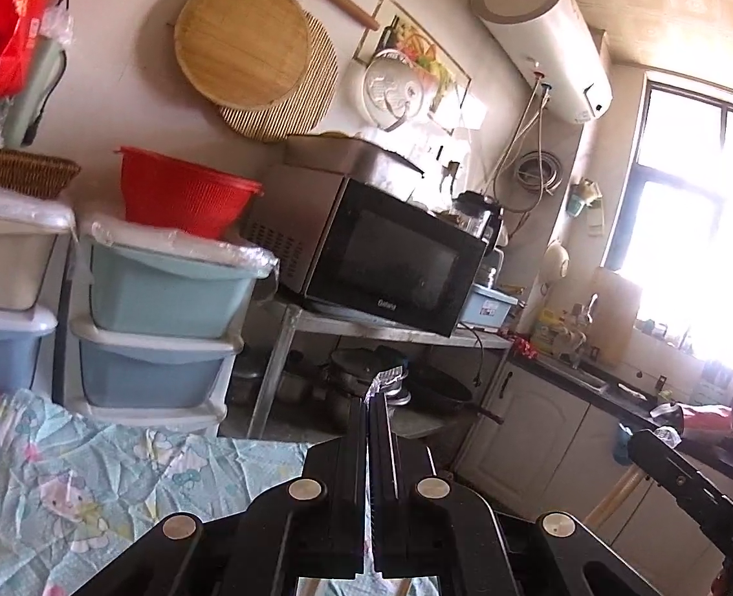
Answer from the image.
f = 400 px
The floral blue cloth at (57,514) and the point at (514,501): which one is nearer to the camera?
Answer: floral blue cloth at (57,514)
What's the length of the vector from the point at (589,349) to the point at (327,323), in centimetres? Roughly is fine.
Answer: 163
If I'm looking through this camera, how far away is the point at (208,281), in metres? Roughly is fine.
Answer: 0.62
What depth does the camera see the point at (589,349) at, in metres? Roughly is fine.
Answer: 1.84
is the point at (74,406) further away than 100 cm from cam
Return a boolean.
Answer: False
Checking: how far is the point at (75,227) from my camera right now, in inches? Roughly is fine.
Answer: 19
